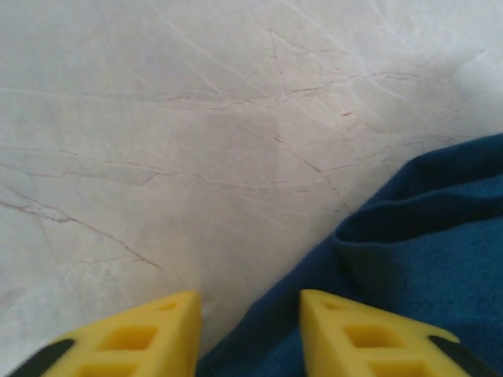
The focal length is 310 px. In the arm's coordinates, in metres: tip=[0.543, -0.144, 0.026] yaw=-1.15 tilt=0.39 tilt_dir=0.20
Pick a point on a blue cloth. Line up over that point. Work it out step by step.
Blue cloth: pixel (418, 254)
Where the gripper would land: (249, 306)
Offset right in the picture ≈ 0.041 m
Offset up in the picture ≈ 0.020 m
Picture right, in the arm's axes = (cos(yaw), sin(yaw)) = (cos(-1.15), sin(-1.15)) = (0.408, -0.913)
Picture up, in the arm's axes = (-sin(yaw), cos(yaw)) = (0.913, 0.408)
Move = offset right × picture right + offset up × picture up = 0.041 × (0.408, -0.913) + 0.020 × (0.913, 0.408) = (0.035, -0.029) m
Goal = tip + move = (0.543, -0.144) + (0.035, -0.029) = (0.578, -0.173) m
Distance to move = √(0.035² + (-0.029)²) = 0.045 m
Lined up before the move (within 0.02 m)? 0.045 ≥ 0.02, so no
